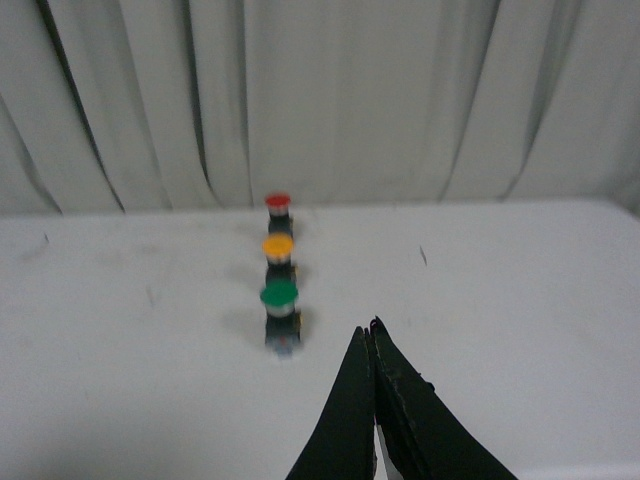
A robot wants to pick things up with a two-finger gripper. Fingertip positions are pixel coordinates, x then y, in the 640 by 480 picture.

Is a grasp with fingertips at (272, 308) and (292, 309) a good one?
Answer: No

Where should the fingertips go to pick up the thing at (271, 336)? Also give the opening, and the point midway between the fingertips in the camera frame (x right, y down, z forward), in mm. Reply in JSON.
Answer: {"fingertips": [[253, 315], [308, 314]], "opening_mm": 56, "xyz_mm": [-41, 72, 409]}

